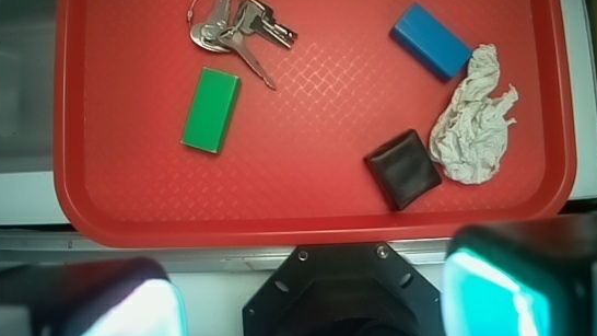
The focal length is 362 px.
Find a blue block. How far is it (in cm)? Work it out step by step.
Location: (430, 42)
Edges: (402, 17), (462, 69)
Size in pixels = √((462 - 402)² + (69 - 17)²) = 79 px
Physical size ≈ 6.6 cm
Depth = focal length × physical size / size in pixels = 362 × 6.6 / 79 = 30.2 cm
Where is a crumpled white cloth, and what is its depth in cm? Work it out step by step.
Location: (473, 119)
Edges: (451, 100), (507, 131)
Size in pixels = √((507 - 451)² + (131 - 100)²) = 64 px
Physical size ≈ 5.5 cm
Depth = focal length × physical size / size in pixels = 362 × 5.5 / 64 = 31.1 cm
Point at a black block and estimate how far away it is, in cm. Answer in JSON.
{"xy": [402, 168], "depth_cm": 28.8}
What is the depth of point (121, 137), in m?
0.303
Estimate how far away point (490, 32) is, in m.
0.311
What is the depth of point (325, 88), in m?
0.308
